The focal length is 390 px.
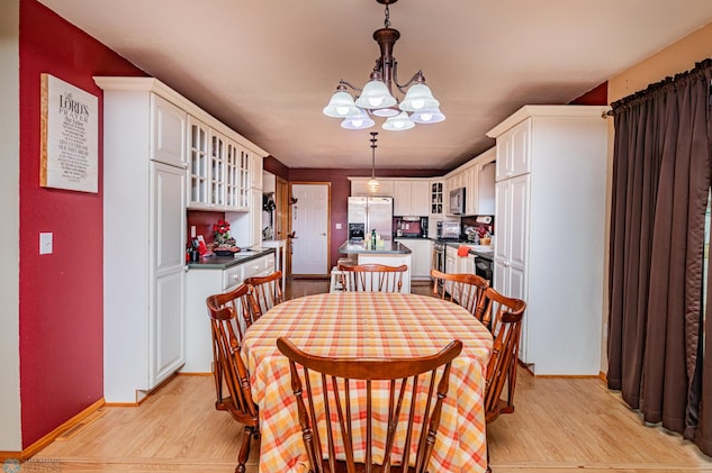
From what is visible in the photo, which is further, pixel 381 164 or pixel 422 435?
pixel 381 164

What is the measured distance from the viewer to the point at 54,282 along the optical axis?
2.11 meters

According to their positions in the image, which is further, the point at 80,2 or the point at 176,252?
the point at 176,252

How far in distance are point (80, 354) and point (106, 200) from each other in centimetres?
96

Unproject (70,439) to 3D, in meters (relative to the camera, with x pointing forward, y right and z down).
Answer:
(2.13, -1.57, 1.12)

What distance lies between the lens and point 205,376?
10.0 ft

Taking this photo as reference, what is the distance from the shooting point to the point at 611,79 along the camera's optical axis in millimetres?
2931

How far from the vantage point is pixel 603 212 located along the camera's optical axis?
3.03 meters

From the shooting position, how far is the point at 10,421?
6.29 ft

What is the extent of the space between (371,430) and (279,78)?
2635 millimetres

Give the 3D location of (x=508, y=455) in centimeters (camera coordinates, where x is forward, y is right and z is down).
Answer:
(202, 80, 115)

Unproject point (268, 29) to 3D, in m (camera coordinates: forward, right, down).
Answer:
(2.23, -0.51, -1.19)

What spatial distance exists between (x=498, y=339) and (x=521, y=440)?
1021 mm

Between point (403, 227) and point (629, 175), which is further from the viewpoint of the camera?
point (403, 227)

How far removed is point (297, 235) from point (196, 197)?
182 inches

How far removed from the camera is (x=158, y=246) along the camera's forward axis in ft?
8.52

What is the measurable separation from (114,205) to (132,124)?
53cm

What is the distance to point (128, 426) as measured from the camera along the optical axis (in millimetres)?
2287

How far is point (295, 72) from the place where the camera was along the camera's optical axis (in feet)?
9.39

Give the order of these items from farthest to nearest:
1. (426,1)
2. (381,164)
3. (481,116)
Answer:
(381,164) → (481,116) → (426,1)

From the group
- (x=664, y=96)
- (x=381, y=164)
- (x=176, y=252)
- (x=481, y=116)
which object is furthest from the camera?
(x=381, y=164)

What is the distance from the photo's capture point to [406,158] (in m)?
6.68

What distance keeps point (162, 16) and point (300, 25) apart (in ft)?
2.43
